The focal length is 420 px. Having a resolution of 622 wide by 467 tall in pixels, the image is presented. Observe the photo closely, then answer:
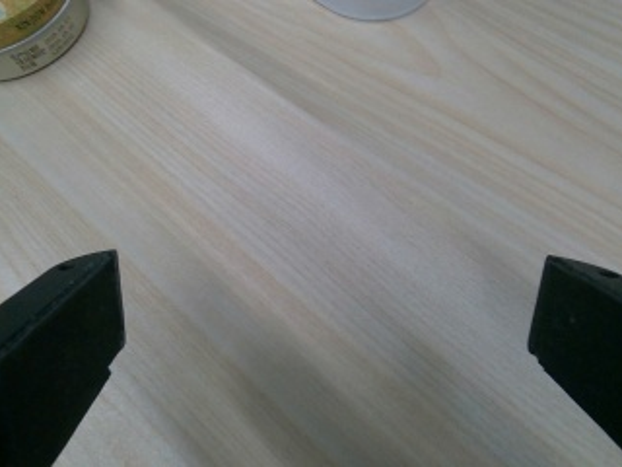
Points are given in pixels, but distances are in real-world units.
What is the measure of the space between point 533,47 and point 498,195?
0.234 ft

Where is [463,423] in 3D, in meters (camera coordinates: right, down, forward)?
(0.043, 0.054, 0.123)

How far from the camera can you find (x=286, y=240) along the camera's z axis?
14.1 centimetres

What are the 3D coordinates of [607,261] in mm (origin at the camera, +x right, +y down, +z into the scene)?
(96, 9, 142)

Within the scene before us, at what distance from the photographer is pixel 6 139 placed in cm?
15.3

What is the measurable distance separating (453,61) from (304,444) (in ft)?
0.493

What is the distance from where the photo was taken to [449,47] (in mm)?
174

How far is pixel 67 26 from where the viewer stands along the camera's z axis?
0.163 meters

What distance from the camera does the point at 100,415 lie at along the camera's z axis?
119 mm

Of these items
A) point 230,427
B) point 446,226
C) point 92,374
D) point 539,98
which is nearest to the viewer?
point 92,374

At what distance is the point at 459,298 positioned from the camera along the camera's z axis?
0.136 metres

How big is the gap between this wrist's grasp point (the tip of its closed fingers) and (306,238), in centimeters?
3.0

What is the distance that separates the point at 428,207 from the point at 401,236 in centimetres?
1.5

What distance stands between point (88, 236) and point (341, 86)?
0.356 ft

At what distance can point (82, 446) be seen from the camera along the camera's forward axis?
0.116m

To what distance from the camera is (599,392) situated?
0.076m

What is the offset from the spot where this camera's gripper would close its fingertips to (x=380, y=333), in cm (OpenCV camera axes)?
(2.0, 2.4, 1.8)

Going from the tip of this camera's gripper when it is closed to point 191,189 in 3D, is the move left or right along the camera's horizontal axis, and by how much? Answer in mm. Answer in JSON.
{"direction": "left", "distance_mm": 44}

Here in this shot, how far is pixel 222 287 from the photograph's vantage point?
13.5cm

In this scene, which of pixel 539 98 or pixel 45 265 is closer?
pixel 45 265

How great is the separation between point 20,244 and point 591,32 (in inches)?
9.20

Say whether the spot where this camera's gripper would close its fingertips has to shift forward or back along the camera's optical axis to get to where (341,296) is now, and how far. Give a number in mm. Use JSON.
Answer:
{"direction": "forward", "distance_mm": 22}

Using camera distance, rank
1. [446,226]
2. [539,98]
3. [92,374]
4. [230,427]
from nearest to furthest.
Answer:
[92,374]
[230,427]
[446,226]
[539,98]

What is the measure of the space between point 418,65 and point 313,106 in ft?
0.152

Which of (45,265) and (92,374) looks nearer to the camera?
(92,374)

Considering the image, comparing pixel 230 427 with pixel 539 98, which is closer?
pixel 230 427

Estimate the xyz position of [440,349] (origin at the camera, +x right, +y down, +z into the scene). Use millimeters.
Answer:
(39, 35, 130)
